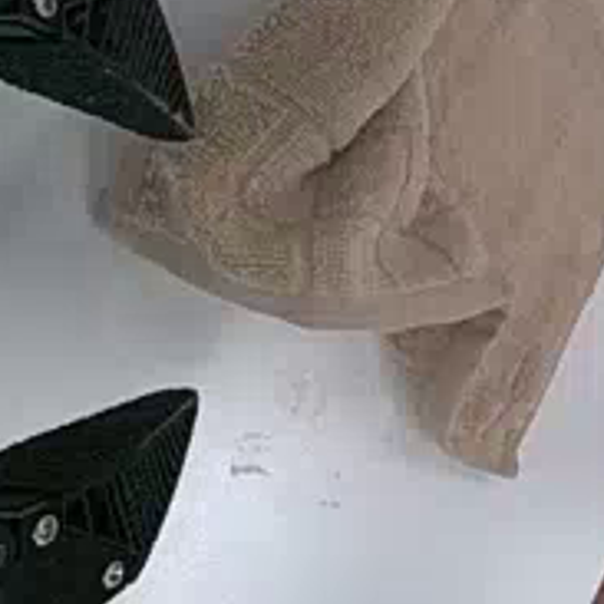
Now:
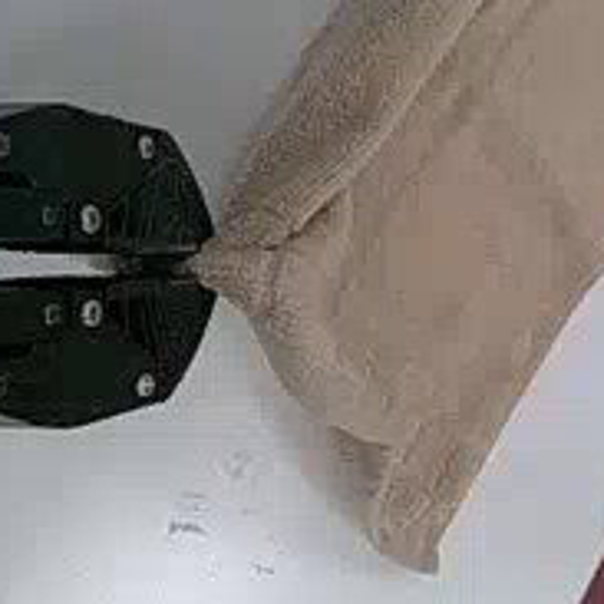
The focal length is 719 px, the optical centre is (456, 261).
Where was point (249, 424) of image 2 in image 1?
[305, 356]
